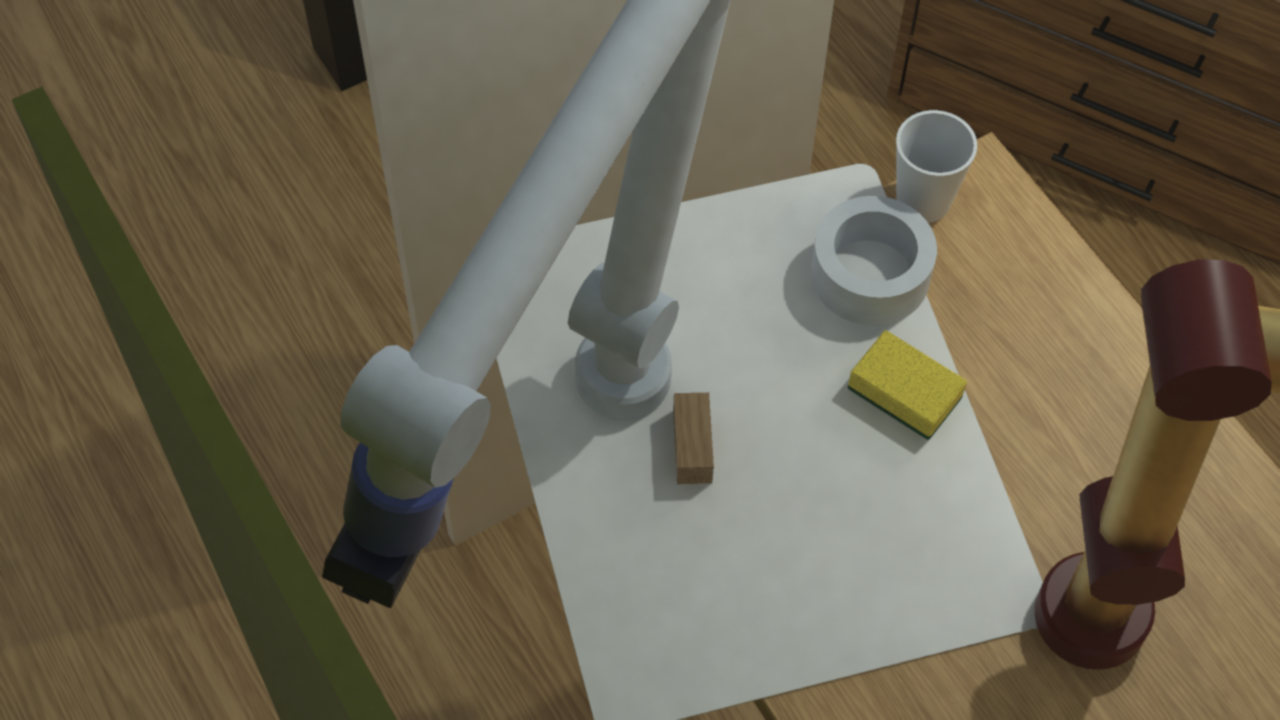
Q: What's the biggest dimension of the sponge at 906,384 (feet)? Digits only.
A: 0.3
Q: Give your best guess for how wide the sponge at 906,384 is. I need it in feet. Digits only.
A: 0.2
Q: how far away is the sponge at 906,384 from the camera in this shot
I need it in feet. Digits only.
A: 5.6
